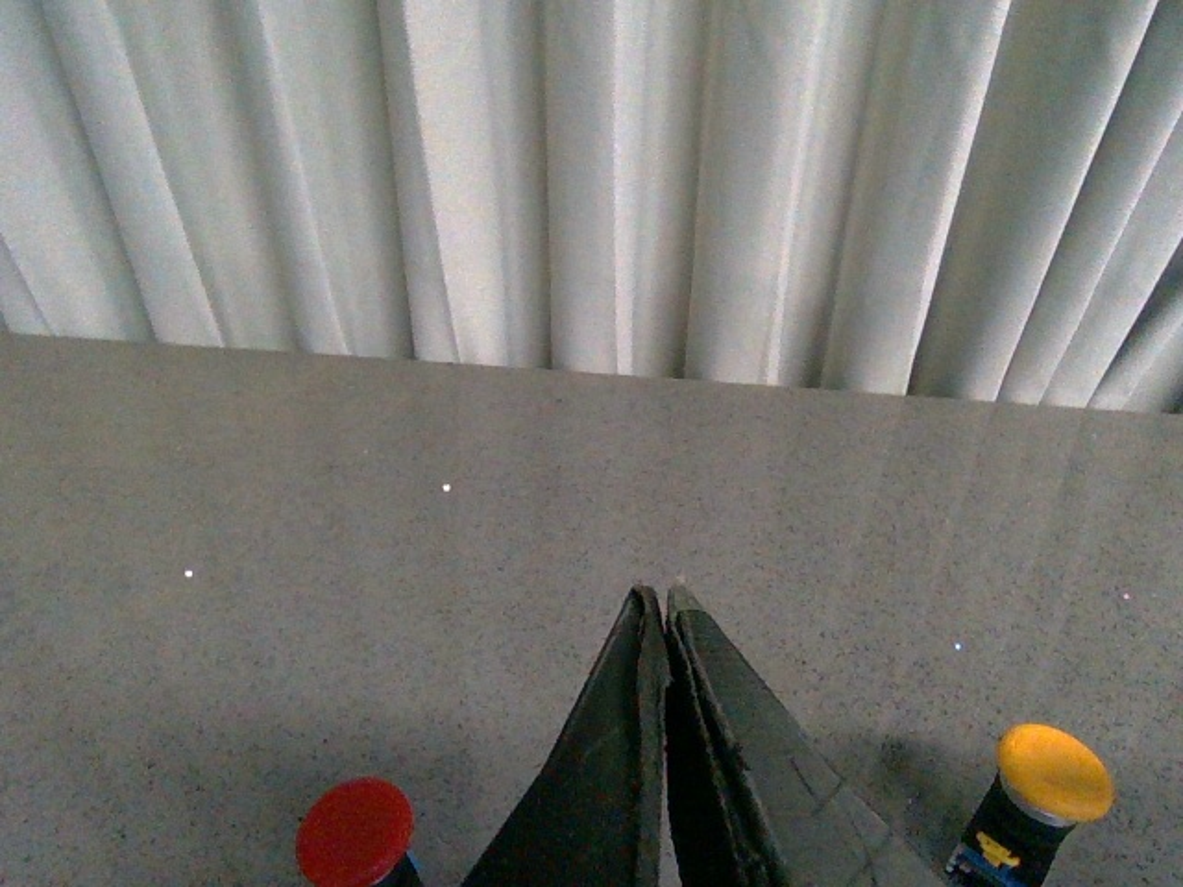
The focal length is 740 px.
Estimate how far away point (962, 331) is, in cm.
66.0
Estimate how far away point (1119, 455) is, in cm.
60.7
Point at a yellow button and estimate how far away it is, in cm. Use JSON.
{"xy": [1052, 778], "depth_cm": 25.4}
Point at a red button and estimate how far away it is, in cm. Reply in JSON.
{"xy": [353, 834], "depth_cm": 24.9}
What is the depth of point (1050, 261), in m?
0.600
